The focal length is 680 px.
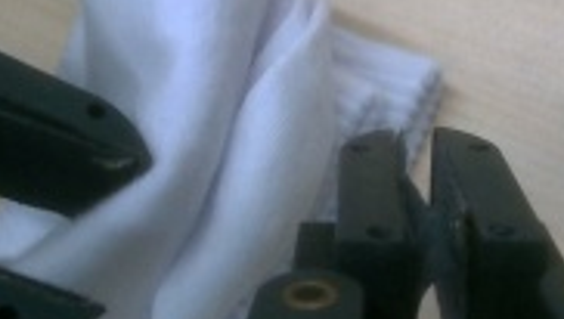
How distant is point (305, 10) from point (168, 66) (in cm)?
2.4

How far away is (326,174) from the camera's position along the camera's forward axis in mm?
121

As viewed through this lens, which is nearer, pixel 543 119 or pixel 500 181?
pixel 500 181

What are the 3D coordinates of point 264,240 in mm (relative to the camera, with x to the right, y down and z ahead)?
(-2, 13, 111)

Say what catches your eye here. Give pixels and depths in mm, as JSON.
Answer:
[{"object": "sock", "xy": [209, 78], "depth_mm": 113}]

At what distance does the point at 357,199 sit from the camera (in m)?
0.076

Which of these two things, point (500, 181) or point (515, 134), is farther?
point (515, 134)

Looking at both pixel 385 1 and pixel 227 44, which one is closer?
pixel 227 44

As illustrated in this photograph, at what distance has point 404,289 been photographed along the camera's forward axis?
0.221ft

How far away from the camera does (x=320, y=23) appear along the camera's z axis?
112 millimetres

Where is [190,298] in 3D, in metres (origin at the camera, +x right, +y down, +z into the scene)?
(-0.015, 0.023, 0.116)

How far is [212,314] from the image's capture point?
4.45 inches

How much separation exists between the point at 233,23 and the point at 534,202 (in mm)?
68

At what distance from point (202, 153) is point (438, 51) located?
0.199 ft

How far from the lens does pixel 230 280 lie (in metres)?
0.111

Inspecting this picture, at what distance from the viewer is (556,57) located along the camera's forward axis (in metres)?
0.132

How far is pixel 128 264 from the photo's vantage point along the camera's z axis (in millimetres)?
115
